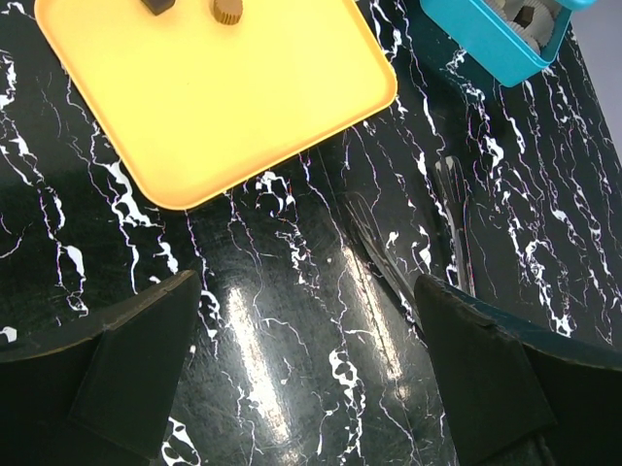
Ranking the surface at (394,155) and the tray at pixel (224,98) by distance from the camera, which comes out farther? the surface at (394,155)
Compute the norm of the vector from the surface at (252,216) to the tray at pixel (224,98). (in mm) about 119 mm
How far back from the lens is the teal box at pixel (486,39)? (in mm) about 477 mm
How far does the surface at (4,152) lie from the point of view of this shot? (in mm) about 298 mm
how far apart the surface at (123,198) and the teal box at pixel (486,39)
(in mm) about 467 mm
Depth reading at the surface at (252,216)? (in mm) about 367 mm
